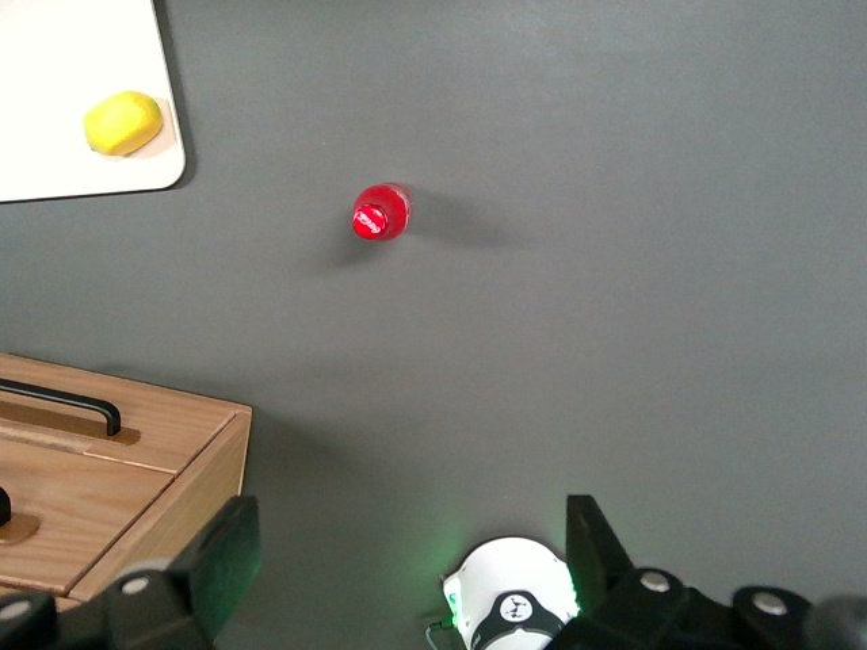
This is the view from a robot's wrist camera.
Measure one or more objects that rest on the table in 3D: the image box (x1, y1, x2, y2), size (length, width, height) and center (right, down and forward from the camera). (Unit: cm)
1. red bottle: [352, 183, 412, 241], [4.2, 4.0, 17.6], [-4.4, -11.2, 49.7] cm

